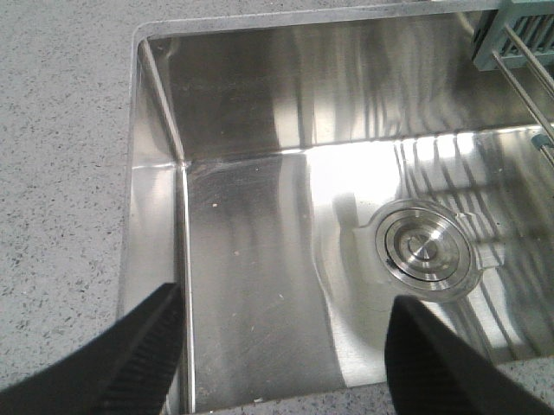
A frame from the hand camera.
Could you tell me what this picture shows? It looks down into an empty stainless steel sink set in a speckled grey countertop, with dark gripper fingers in the foreground and part of a rack at the upper right.
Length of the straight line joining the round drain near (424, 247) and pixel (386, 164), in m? ~0.123 meters
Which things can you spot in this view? A metal sink with a drain, a speckled countertop, part of a rack with metal rods, and two dark gripper fingers.
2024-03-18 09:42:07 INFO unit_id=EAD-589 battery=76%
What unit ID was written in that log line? EAD-589
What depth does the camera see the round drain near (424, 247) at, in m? ~0.506 meters
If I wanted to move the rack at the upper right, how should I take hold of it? Grip its frame or rods and lift gently.
